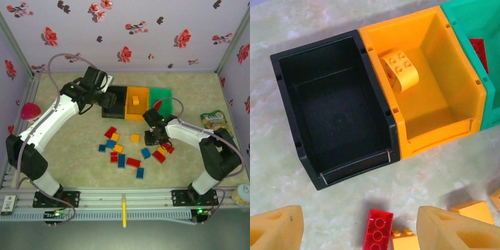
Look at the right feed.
The red brick near (376, 236) lies roughly 8.8 inches from the fingertips.
The approach depth from the fingertips to the black bin near (335, 112) is about 9.7 inches.
The separation between the fingertips and the orange bin near (435, 106) measures 11.4 inches.
Compared with the jaws, the black bin near (335, 112) is off to the left.
